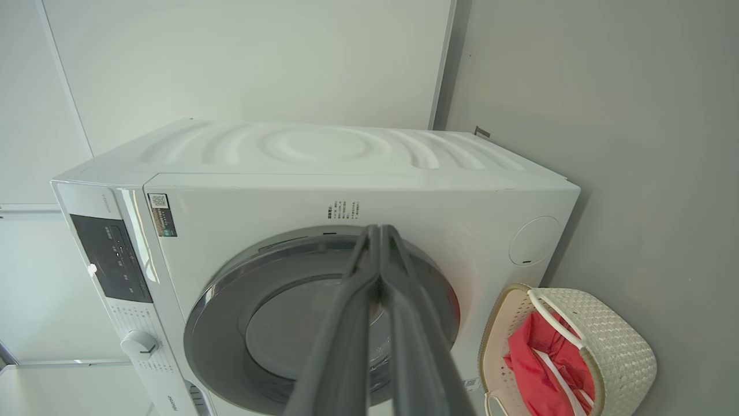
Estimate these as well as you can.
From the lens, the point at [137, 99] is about 0.818 m away.
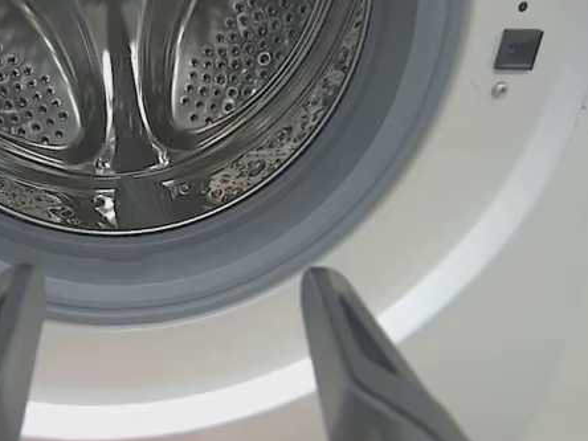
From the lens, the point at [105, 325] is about 0.346 m away.
